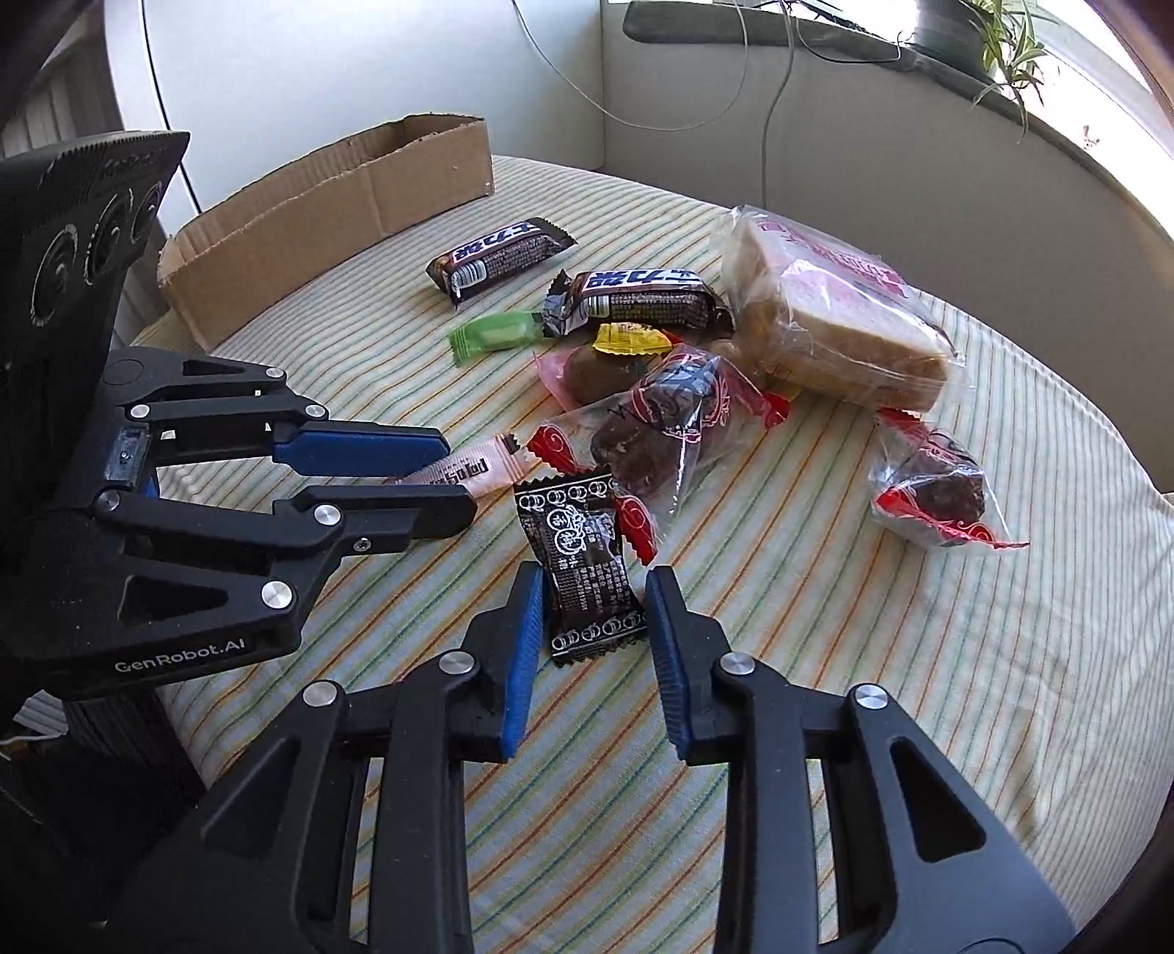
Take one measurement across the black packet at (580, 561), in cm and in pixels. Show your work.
Actual size ~ 5.0 cm
Edge pixels: (560, 476), (602, 653)
Size in pixels = sqrt((602 - 560)**2 + (653 - 476)**2) = 182 px
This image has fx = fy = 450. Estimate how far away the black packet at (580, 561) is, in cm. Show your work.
Depth = focal length * actual size / size in pixels = 450 * 5.0 / 182 = 12.4 cm
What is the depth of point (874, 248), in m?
0.471
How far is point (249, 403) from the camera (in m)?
0.114
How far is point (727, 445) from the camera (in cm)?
14.3
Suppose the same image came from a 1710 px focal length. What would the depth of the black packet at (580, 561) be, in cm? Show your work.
Depth = focal length * actual size / size in pixels = 1710 * 5.0 / 182 = 47.0 cm
